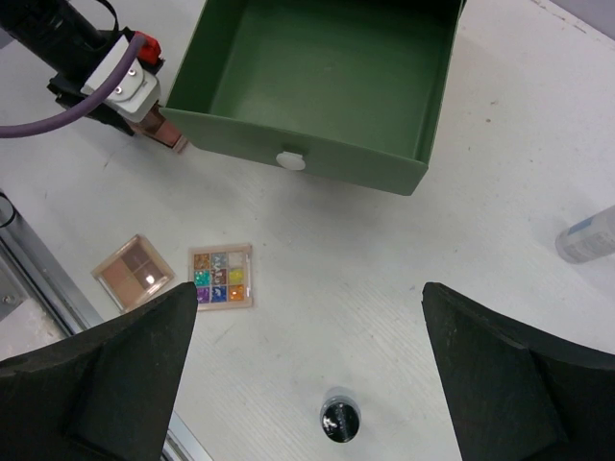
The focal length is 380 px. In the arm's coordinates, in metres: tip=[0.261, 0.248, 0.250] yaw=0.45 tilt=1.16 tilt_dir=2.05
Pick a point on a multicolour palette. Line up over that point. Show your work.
Multicolour palette: at (218, 269)
Going straight down, the gripper lands at: (323, 334)
Gap right in the image ≈ -0.116 m
Gap up in the image ≈ 0.070 m
Image right, in the arm's axes = (cos(yaw), sin(yaw)) = (cos(0.45), sin(0.45)) = (0.900, 0.435)
Image up, in the arm's axes = (-sin(yaw), cos(yaw)) = (-0.435, 0.900)
Move = gap right * image right + gap up * image up = -0.116 * (0.900, 0.435) + 0.070 * (-0.435, 0.900) = (-0.135, 0.013) m
New position = tip + move = (0.261, 0.248) + (-0.135, 0.013) = (0.126, 0.261) m
Distance to move = sqrt((-0.135)^2 + 0.013^2) = 0.136 m
Lined up before moving (within 0.02 m)? 0.136 >= 0.02, so no
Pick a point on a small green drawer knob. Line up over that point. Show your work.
Small green drawer knob: at (291, 160)
Going straight down, the gripper lands at: (323, 334)
Gap right in the image ≈ -0.015 m
Gap up in the image ≈ 0.106 m
Image right, in the arm's axes = (cos(yaw), sin(yaw)) = (cos(0.45), sin(0.45)) = (0.900, 0.435)
Image up, in the arm's axes = (-sin(yaw), cos(yaw)) = (-0.435, 0.900)
Move = gap right * image right + gap up * image up = -0.015 * (0.900, 0.435) + 0.106 * (-0.435, 0.900) = (-0.060, 0.089) m
New position = tip + move = (0.261, 0.248) + (-0.060, 0.089) = (0.201, 0.337) m
Distance to move = sqrt((-0.060)^2 + 0.089^2) = 0.107 m
Lined up before moving (within 0.02 m)? 0.107 >= 0.02, so no
